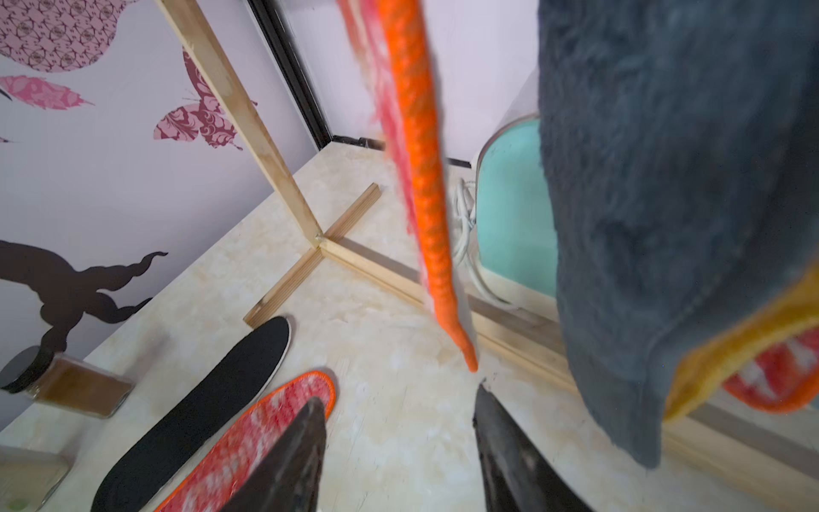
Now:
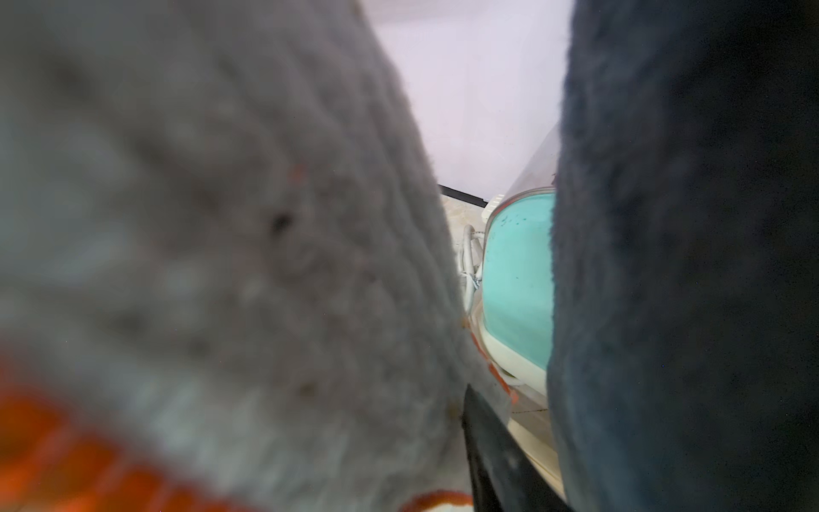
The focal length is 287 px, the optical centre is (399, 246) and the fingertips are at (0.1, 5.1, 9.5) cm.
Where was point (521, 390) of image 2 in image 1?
[516, 314]
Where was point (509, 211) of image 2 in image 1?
[497, 143]
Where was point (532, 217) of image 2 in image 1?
[518, 143]
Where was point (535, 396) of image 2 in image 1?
[528, 316]
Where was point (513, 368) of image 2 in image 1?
[507, 294]
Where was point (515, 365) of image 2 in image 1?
[508, 290]
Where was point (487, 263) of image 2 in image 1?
[480, 200]
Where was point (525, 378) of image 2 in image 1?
[520, 302]
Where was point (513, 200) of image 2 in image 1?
[500, 133]
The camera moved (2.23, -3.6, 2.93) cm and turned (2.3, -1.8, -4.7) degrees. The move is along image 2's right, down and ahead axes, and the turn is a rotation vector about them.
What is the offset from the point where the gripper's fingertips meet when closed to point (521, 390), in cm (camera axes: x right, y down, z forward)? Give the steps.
Match in image 1: (516, 314)
Lens distortion: small, but non-square pixels can throw off triangulation
Depth by eye: about 26.7 cm
Right of the camera: about 11.4 cm
Down from the camera: about 12.5 cm
From the fingertips = (right, down, depth) - fingertips = (11.4, 12.5, 26.7) - (0.1, 5.1, 9.5) = (11.3, 7.4, 17.2) cm
Between the fingers? no
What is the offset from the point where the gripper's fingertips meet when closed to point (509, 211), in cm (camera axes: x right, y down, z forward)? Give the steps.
Match in image 1: (497, 143)
Lens distortion: small, but non-square pixels can throw off triangulation
Depth by eye: about 18.5 cm
Right of the camera: about 7.1 cm
Down from the camera: about -2.1 cm
From the fingertips = (right, down, depth) - fingertips = (7.1, -2.1, 18.5) - (0.1, 5.1, 9.5) = (7.0, -7.2, 9.0) cm
Between the fingers? no
